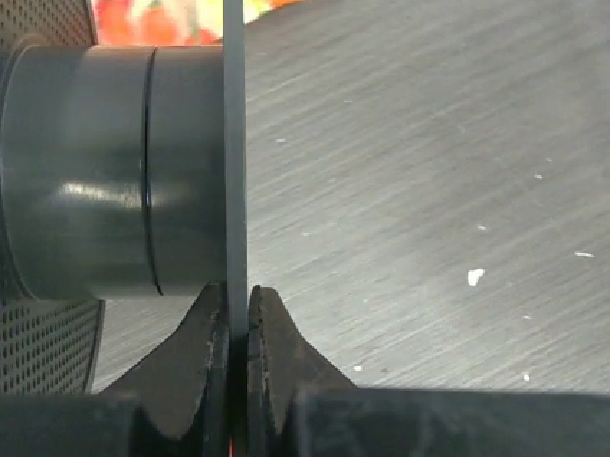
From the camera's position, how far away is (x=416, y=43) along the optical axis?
358 millimetres

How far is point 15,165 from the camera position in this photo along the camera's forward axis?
0.519 ft

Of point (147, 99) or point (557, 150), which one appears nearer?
point (147, 99)

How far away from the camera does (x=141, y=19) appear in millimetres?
323

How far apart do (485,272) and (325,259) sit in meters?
0.09

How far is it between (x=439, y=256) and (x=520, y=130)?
0.09 m

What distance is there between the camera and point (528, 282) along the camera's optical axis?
360 millimetres

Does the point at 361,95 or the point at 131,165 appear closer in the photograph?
the point at 131,165

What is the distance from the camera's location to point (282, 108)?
34.4cm

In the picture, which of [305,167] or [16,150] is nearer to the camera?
[16,150]

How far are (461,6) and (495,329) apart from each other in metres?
0.18

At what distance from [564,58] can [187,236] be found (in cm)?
28.9

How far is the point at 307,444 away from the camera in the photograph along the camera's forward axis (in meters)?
0.03

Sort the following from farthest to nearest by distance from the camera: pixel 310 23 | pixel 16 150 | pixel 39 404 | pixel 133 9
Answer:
1. pixel 310 23
2. pixel 133 9
3. pixel 16 150
4. pixel 39 404

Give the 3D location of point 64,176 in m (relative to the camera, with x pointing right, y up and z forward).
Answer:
(-0.064, 0.014, 0.161)

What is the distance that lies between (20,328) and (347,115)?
22.8 centimetres

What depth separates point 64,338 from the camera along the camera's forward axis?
189 mm

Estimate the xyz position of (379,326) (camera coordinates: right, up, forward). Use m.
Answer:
(0.040, -0.054, 0.346)

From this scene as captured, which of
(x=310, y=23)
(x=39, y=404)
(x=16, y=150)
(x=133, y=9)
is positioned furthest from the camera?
(x=310, y=23)

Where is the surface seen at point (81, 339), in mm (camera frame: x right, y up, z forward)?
(-75, -37, 201)

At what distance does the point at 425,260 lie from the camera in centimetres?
35.2

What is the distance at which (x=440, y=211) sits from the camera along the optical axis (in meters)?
0.35

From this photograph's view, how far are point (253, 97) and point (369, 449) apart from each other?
0.32 metres
